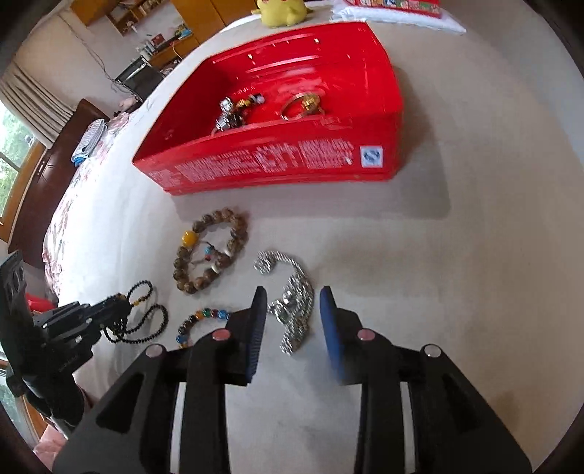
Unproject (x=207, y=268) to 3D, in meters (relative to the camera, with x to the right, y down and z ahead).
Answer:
(-0.071, 0.024, 0.176)

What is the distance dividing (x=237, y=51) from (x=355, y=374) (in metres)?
0.387

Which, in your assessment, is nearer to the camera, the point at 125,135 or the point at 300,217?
the point at 300,217

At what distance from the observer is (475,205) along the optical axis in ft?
0.438

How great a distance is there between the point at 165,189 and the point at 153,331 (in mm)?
154

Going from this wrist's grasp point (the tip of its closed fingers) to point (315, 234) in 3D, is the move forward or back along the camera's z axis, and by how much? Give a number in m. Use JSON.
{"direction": "forward", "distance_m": 0.036}

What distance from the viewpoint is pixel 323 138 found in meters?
0.132

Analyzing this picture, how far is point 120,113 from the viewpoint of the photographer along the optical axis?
1.593 metres

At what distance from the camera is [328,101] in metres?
0.217

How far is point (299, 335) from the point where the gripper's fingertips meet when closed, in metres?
0.030

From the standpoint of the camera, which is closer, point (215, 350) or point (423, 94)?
point (215, 350)

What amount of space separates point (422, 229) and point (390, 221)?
0.99 inches

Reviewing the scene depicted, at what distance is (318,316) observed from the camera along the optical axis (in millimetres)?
143

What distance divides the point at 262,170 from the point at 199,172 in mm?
62

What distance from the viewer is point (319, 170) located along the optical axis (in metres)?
0.163

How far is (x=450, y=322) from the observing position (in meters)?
0.114

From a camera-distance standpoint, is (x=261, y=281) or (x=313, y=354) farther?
(x=261, y=281)

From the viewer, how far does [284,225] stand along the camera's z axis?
175 millimetres

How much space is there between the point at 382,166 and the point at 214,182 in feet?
0.482

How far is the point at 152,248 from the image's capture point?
0.215m

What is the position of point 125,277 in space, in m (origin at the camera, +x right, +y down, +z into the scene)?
(-0.206, 0.047, 0.215)

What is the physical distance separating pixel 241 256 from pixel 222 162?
0.256 ft

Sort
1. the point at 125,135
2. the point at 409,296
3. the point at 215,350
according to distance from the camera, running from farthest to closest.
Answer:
1. the point at 125,135
2. the point at 409,296
3. the point at 215,350

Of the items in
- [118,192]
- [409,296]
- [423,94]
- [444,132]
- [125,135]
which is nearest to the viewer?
[409,296]

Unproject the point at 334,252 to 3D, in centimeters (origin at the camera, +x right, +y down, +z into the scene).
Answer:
(2.9, 0.9, 15.6)

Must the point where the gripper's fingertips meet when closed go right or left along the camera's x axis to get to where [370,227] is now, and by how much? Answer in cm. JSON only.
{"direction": "right", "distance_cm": 5.5}

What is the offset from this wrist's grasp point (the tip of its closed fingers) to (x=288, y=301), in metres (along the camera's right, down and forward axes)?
(-0.004, 0.007, 0.023)
